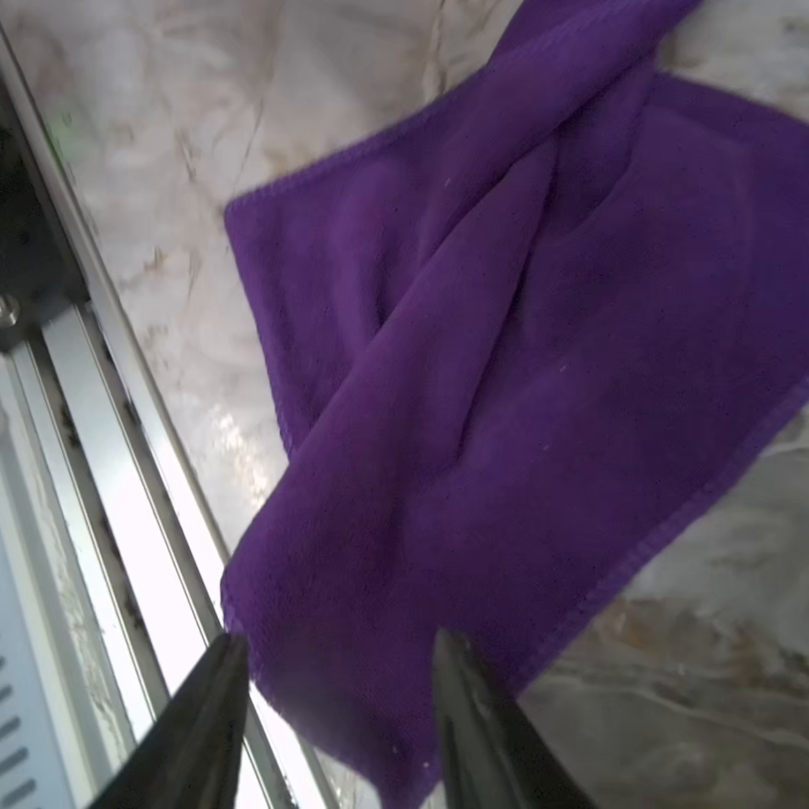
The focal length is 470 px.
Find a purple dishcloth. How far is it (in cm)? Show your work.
Pixel: (559, 290)
Edge pixels: (224, 604), (727, 95)
Size in the image = sqrt((727 - 224)**2 + (604 - 95)**2) = 716 px
True size ~ 24.9 cm
Distance from the camera = focal length * true size / size in the image = 470 * 24.9 / 716 = 16.3 cm
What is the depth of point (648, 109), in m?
0.18
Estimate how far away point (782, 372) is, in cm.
15.4
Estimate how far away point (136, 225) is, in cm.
23.6
